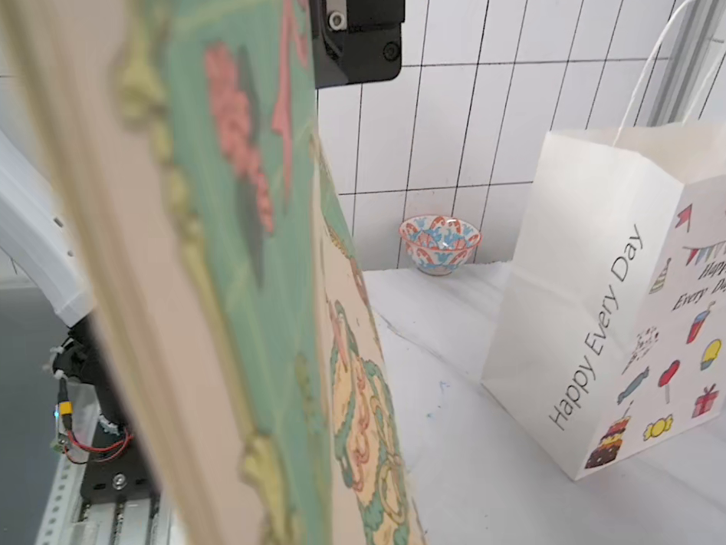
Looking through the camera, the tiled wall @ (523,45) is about 72.8 cm away.
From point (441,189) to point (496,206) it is 10.2 cm.
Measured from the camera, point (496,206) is 84.2 cm away.
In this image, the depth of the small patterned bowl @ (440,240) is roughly 78.5 cm.
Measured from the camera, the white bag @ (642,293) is 40.5 cm away.
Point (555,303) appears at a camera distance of 48.6 cm.
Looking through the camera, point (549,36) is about 73.1 cm away.
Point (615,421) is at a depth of 47.1 cm.
